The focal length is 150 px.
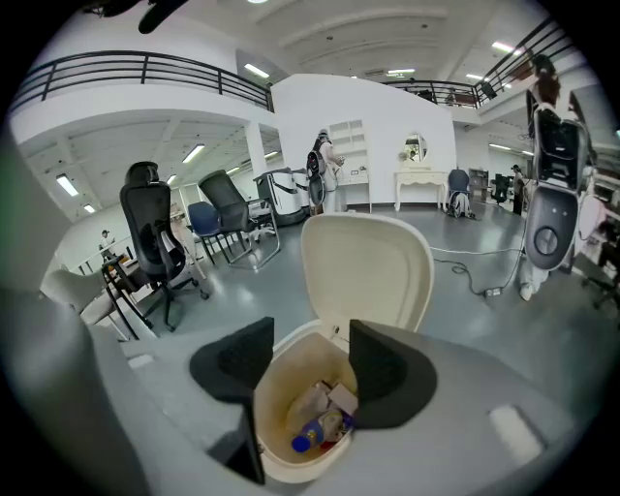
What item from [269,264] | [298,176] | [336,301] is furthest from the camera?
[298,176]

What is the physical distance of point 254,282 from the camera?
1.258 m

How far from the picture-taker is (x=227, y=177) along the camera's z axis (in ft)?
3.590

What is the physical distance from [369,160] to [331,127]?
1.097 meters

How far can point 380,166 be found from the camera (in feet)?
8.984

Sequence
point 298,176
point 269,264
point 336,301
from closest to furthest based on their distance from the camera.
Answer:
point 336,301 < point 269,264 < point 298,176

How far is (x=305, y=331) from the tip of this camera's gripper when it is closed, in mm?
232

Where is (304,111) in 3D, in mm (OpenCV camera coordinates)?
(-147, -3266, 2780)

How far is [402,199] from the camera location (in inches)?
114.57

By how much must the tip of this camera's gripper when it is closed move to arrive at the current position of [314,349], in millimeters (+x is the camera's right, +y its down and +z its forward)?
(15, 183, 197)

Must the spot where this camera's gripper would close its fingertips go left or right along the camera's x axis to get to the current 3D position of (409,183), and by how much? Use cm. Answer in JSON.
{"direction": "right", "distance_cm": 190.0}

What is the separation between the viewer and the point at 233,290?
47.15 inches

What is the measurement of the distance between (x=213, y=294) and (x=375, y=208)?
325.8 centimetres

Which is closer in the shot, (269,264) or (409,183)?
(269,264)

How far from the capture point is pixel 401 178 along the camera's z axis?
7.939 feet

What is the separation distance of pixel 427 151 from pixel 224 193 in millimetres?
3653

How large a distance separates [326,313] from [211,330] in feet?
2.929

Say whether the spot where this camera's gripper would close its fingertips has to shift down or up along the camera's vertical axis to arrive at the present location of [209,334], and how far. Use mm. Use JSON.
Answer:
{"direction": "down", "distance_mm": 469}

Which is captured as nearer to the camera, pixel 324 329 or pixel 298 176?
pixel 324 329

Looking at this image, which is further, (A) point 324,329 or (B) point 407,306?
(A) point 324,329

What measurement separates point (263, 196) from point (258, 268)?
1.755 meters

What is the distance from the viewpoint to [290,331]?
747 mm

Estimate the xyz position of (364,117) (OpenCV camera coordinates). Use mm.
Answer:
(1133, -2740, 2387)

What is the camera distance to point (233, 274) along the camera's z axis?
144.8 cm

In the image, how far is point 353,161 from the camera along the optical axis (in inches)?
115.25

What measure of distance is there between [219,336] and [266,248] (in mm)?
1375

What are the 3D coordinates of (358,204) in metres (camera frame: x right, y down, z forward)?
(1.177, -1.054, 3.428)
